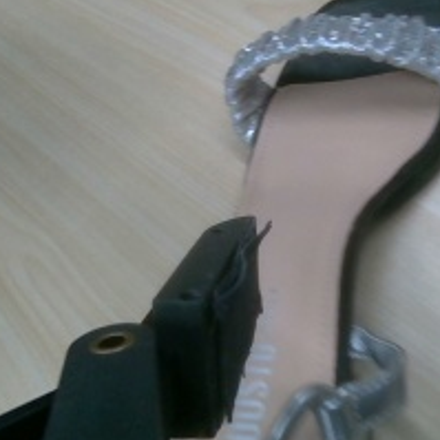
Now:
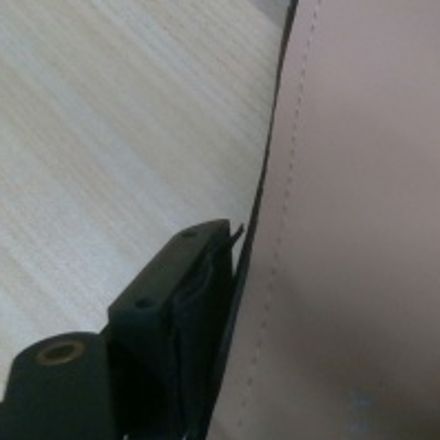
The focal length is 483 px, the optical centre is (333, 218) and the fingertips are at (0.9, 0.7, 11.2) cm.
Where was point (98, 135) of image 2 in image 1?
[155, 236]
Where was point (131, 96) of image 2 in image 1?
[174, 213]
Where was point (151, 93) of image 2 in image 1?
[185, 210]
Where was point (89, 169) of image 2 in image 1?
[148, 253]
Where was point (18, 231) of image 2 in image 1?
[105, 294]
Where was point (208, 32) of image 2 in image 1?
[215, 175]
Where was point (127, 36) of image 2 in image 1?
[173, 185]
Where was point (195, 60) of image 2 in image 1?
[209, 191]
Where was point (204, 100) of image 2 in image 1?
[213, 209]
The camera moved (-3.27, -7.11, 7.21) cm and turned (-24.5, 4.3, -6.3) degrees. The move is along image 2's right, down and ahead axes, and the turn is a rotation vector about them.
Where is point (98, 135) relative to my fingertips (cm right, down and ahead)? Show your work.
Match in image 1: (155, 236)
Lens distortion: small
With the camera's turn undone = (155, 236) rotated by (24.5, -4.3, 6.3) degrees = (105, -9)
Disparity in y = -9 - 135 = -144 px
Pixels from centre = -9 - 218 = -227 px
Depth = (focal length * move down - pixels from centre * move ahead) / disparity = (483 * (-7.11) - (-227) * 7.21) / (-144) = (-3434.13 - (-1636.67)) / (-144) = -1797.46 / (-144) = 12.5 cm
Right of the camera = (x - centre x) * depth / focal length = (98 - 333) * 12.5 / 483 = -6.1 cm
Down from the camera = (y - centre y) * depth / focal length = (135 - 218) * 12.5 / 483 = -2.1 cm
From the fingertips = (right, down, depth) - fingertips = (-6.1, -2.1, 12.5) - (0.9, 0.7, 11.2) = (-7.0, -2.8, 1.3) cm
Between the fingers? no
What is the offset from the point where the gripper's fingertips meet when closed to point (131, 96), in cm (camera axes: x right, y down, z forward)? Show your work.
Match in image 1: (174, 213)
Lens distortion: small
With the camera's turn undone = (174, 213) rotated by (24.5, -4.3, 6.3) degrees = (125, -35)
Disparity in y = -35 - 96 = -131 px
Pixels from centre = -35 - 218 = -253 px
Depth = (focal length * move down - pixels from centre * move ahead) / disparity = (483 * (-7.11) - (-253) * 7.21) / (-131) = (-3434.13 - (-1824.13)) / (-131) = -1610 / (-131) = 12.3 cm
Right of the camera = (x - centre x) * depth / focal length = (131 - 333) * 12.3 / 483 = -5.1 cm
Down from the camera = (y - centre y) * depth / focal length = (96 - 218) * 12.3 / 483 = -3.1 cm
From the fingertips = (right, down, depth) - fingertips = (-5.1, -3.1, 12.3) - (0.9, 0.7, 11.2) = (-6.0, -3.8, 1.1) cm
Between the fingers? no
